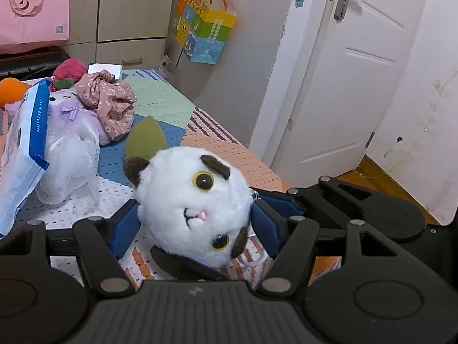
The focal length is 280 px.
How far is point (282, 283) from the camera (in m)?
0.059
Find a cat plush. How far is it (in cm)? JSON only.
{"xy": [191, 205], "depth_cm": 13.3}
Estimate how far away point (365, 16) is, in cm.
77.1
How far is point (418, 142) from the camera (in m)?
1.149
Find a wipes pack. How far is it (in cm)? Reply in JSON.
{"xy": [24, 149], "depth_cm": 15.4}
